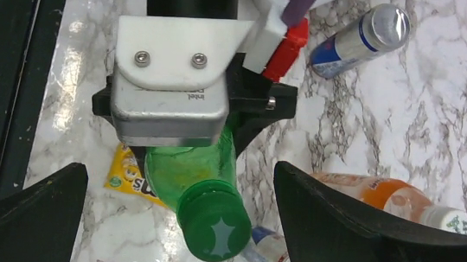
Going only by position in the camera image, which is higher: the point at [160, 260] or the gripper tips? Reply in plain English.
The gripper tips are higher in the camera image.
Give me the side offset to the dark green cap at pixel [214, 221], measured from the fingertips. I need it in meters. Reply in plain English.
The left-right offset of the dark green cap at pixel [214, 221] with respect to the end effector is 0.015 meters right.
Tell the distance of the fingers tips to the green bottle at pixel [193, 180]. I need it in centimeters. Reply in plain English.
The gap between the jaw tips and the green bottle at pixel [193, 180] is about 2.3 centimeters.
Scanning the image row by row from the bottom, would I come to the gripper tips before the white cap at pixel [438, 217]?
No.
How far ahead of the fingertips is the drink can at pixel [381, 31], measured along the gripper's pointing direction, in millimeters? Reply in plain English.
The remaining forward travel before the fingers are even with the drink can at pixel [381, 31] is 225 millimeters.
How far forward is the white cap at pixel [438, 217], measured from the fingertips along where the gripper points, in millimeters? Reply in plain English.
Measured along the approach axis, the fingertips are short of the white cap at pixel [438, 217] by 28 millimeters.
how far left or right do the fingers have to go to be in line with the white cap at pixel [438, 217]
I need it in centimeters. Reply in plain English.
The lateral shift required before the jaws line up with the white cap at pixel [438, 217] is 19.2 centimeters right.
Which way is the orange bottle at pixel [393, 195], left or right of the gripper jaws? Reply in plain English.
The orange bottle at pixel [393, 195] lies to the gripper's right.
